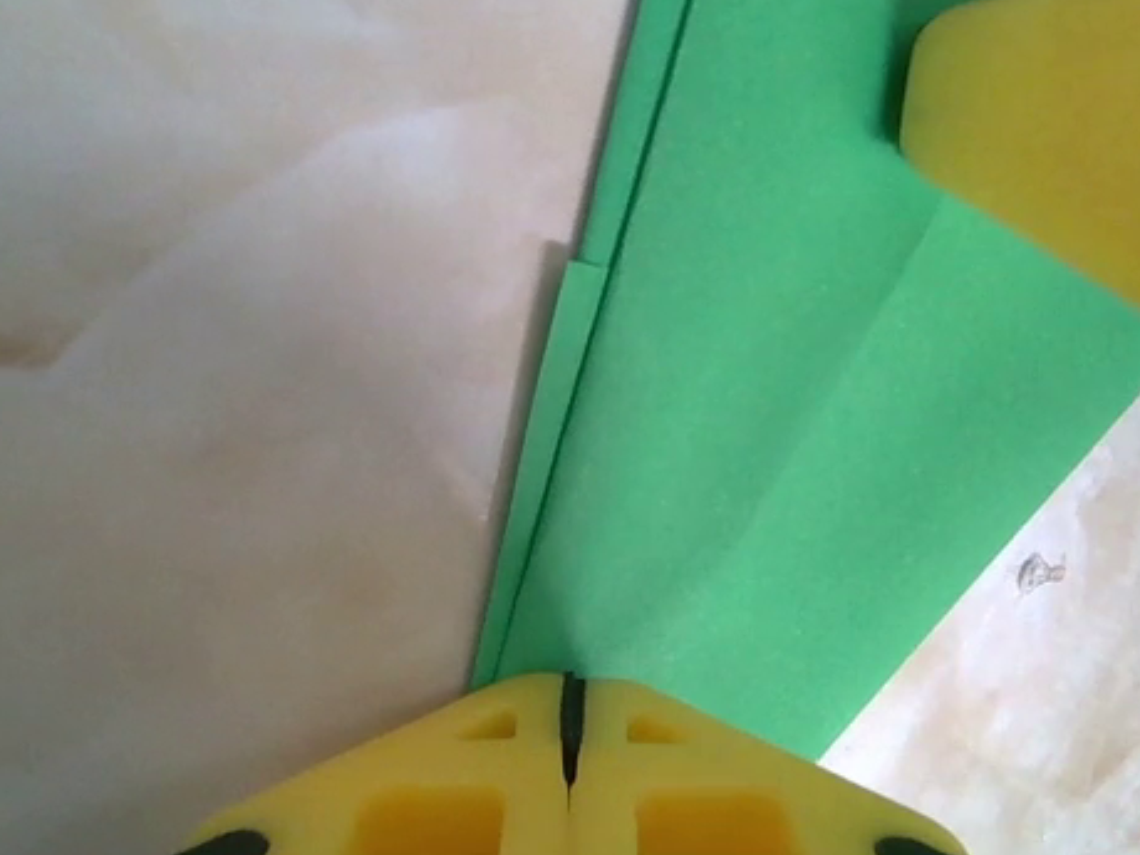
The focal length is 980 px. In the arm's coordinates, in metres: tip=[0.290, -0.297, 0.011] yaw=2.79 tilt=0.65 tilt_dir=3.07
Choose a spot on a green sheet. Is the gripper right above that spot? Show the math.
Green sheet: pixel (816, 385)
Spot straight below the gripper: (555, 718)
Gap right in the picture ≈ 0.033 m
Gap up in the picture ≈ 0.029 m
Picture right, in the arm's axes = (cos(yaw), sin(yaw)) = (cos(2.79), sin(2.79)) = (-0.939, 0.344)
Picture up, in the arm's axes = (-sin(yaw), cos(yaw)) = (-0.344, -0.939)
Move = gap right · picture right + gap up · picture up = 0.033 · (-0.939, 0.344) + 0.029 · (-0.344, -0.939) = (-0.041, -0.016) m
New position = tip + move = (0.290, -0.297) + (-0.041, -0.016) = (0.249, -0.313) m
Length of the move = √((-0.041)² + (-0.016)²) = 0.044 m
Lined up (within 0.02 m)? 0.044 ≥ 0.02, so no
